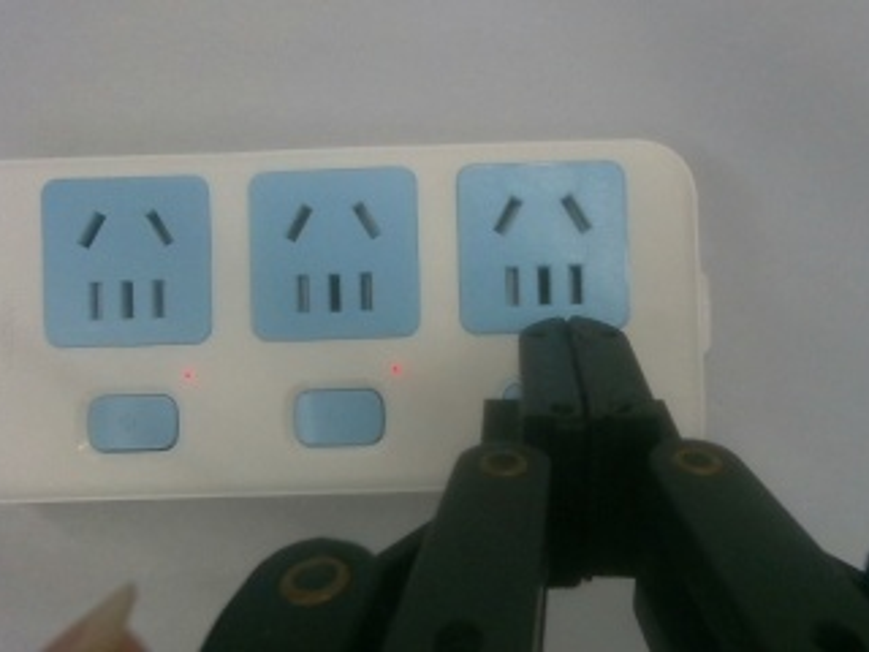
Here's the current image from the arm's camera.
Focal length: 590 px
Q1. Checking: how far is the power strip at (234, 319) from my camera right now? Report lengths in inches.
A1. 4.7 in, roughly.

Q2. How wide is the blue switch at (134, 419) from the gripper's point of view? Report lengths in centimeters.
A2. roughly 1.1 cm

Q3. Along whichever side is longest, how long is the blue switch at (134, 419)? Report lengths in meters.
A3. I'd guess 0.018 m.

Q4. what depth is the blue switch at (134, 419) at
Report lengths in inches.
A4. Looks like 4.6 in.

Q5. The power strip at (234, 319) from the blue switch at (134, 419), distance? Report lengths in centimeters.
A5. Just about 2.9 cm.

